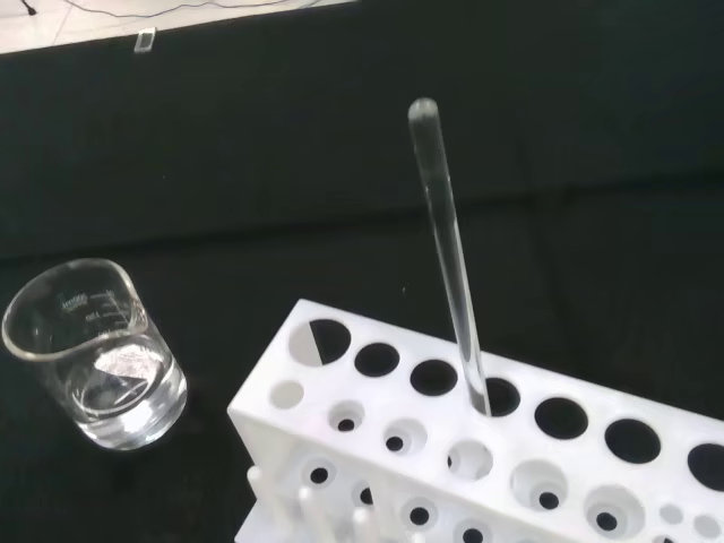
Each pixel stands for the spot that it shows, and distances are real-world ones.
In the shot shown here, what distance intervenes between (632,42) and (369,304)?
372 millimetres

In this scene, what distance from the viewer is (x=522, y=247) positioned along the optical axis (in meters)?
0.48

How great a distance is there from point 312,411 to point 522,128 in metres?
0.35

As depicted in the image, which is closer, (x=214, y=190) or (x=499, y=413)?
(x=499, y=413)

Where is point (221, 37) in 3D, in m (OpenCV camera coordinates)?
(-0.152, -0.248, 0.732)

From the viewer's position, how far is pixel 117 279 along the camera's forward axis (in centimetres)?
37.9

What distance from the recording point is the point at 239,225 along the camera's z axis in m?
0.53

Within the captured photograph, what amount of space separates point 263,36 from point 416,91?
0.20m

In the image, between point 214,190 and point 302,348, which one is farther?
point 214,190

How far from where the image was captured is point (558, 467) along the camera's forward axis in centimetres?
27.6

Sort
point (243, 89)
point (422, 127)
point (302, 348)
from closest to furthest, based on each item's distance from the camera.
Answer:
1. point (422, 127)
2. point (302, 348)
3. point (243, 89)

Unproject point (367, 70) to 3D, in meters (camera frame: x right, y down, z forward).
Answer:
(0.002, -0.191, 0.654)

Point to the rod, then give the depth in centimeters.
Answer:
(448, 249), 22.3 centimeters

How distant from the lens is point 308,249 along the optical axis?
0.50 m

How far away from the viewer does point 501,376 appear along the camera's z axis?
30.8 centimetres

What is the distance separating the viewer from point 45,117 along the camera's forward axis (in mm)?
668

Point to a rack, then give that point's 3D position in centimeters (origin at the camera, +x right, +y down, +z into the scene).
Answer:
(373, 453), at (0.4, 7.6, 29.1)

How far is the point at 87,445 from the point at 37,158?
31.9 centimetres

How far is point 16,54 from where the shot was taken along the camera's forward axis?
763 mm
